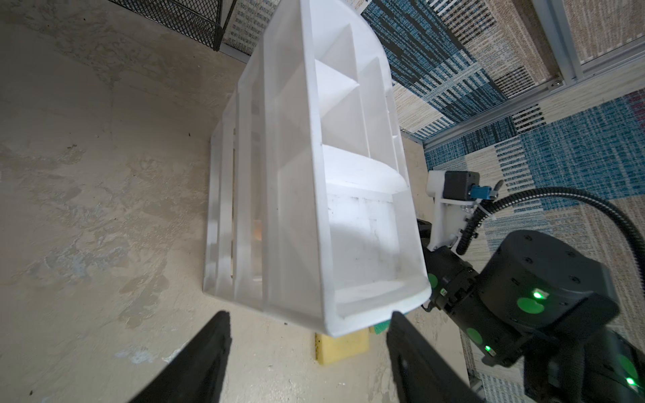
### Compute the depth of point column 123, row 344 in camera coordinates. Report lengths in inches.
10.0

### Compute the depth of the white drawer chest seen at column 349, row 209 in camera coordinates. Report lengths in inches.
8.1

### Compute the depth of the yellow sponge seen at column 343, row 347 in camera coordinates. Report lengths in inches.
15.4

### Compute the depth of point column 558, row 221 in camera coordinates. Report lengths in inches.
22.7

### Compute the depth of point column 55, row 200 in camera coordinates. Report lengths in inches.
9.9

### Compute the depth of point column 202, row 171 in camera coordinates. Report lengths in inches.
13.7

